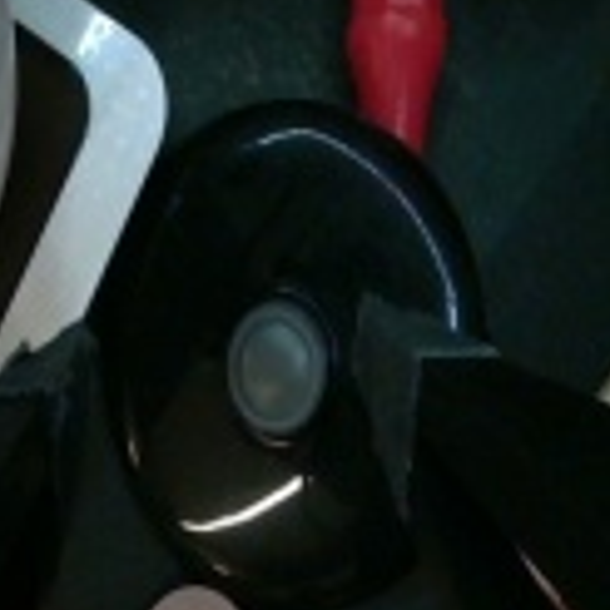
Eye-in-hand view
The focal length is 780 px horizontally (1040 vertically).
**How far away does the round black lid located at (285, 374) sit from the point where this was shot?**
I'd say 8.5 in.

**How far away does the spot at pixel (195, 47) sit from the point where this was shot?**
I'd say 10.3 in.

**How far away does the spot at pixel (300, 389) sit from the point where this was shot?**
I'd say 8.5 in.

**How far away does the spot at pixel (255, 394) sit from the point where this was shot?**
I'd say 8.5 in.

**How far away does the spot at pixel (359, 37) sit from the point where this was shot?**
I'd say 9.5 in.

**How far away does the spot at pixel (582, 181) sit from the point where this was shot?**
I'd say 10.2 in.

